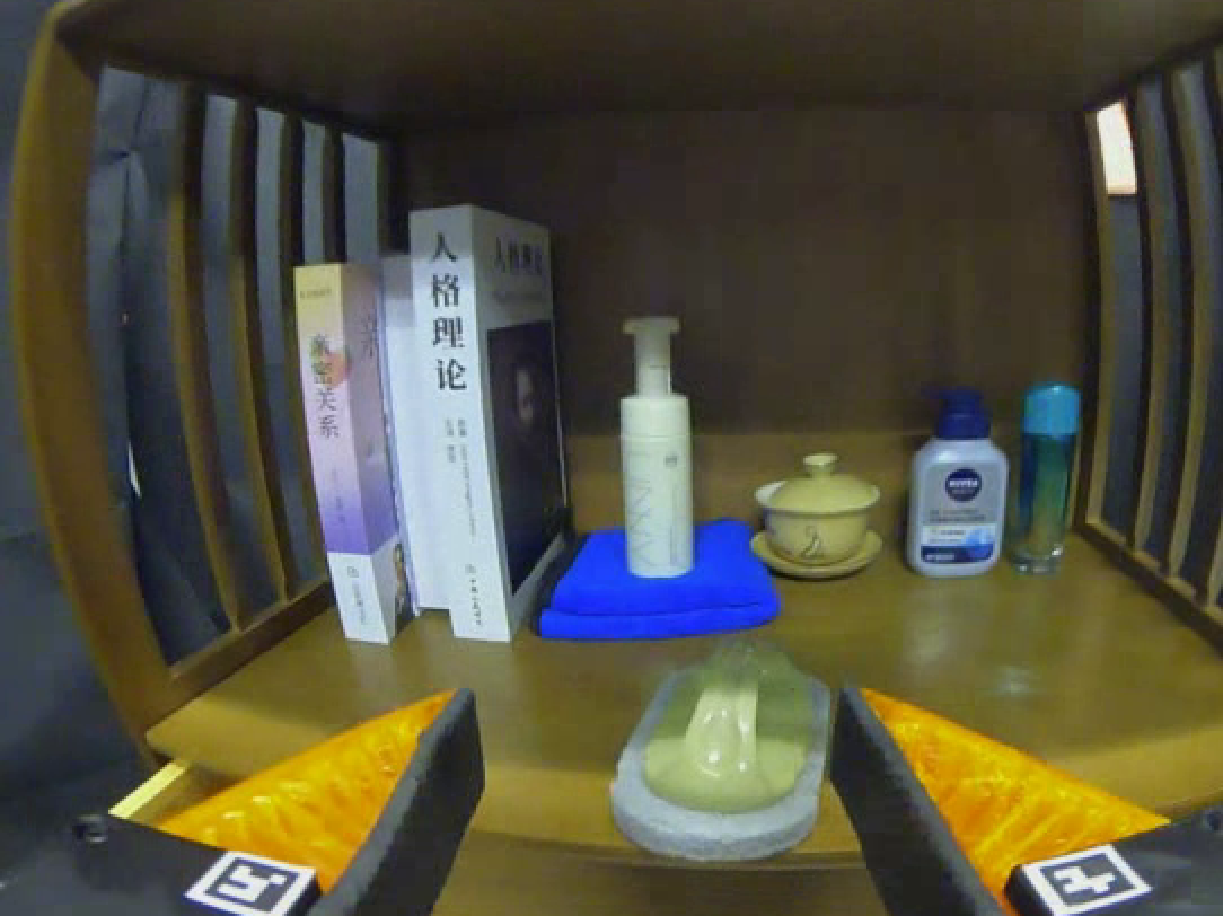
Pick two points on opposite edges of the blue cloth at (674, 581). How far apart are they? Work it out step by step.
Actual span ≈ 12.5 cm
Endpoints: (554, 593), (768, 572)
Span in the image = √((768 − 554)² + (593 − 572)²) = 215 px
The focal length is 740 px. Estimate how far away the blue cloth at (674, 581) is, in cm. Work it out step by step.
Distance = focal length × actual span / span in the image = 740 × 12.5 / 215 = 43.0 cm
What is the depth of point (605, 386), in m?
0.553
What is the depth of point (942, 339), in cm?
51.5
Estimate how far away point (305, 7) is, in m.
0.244
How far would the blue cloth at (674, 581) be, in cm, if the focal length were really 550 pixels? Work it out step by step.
Distance = focal length × actual span / span in the image = 550 × 12.5 / 215 = 32.0 cm
